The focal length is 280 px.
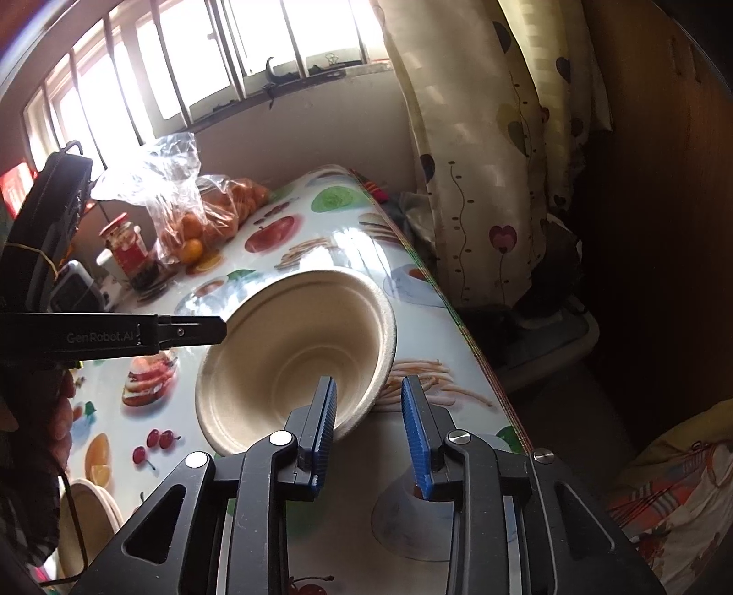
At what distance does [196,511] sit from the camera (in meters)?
0.045

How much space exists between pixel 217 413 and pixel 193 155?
477 mm

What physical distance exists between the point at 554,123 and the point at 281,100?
0.611m

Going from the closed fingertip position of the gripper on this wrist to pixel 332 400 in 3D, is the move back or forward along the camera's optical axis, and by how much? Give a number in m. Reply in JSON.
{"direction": "back", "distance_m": 0.020}

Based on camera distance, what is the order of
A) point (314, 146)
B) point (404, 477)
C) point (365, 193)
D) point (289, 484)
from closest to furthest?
point (289, 484) → point (404, 477) → point (365, 193) → point (314, 146)

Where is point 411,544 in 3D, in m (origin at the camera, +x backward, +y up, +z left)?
(-0.103, -0.116, -0.023)

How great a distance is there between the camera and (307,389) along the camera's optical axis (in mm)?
184

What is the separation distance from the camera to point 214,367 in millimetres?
165

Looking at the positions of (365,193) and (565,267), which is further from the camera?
(565,267)

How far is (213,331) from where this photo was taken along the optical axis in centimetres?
16.0

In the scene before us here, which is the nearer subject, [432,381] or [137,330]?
[137,330]

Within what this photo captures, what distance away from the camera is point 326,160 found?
55.7 centimetres

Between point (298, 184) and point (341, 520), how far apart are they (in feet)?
1.722

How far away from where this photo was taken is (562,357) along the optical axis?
488mm

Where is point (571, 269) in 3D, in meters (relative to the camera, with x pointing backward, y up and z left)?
(-0.449, 0.082, -0.409)

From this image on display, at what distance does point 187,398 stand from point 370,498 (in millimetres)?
179

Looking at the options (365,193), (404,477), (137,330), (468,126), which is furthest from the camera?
(365,193)

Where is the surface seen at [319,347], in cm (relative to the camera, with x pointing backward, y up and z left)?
(-19.9, -2.6, 3.3)

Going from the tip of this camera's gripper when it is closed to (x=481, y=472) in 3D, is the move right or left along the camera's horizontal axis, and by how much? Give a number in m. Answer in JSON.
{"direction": "right", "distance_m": 0.029}

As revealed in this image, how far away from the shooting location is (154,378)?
0.229 m

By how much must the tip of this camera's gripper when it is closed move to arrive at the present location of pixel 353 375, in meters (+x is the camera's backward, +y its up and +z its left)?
(-0.048, -0.005, 0.009)

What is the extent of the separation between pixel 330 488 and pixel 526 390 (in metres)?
0.526

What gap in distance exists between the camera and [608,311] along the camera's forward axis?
49.1 cm

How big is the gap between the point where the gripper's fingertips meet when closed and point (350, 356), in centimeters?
5.8

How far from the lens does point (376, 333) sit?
0.154 metres

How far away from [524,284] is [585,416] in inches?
17.36
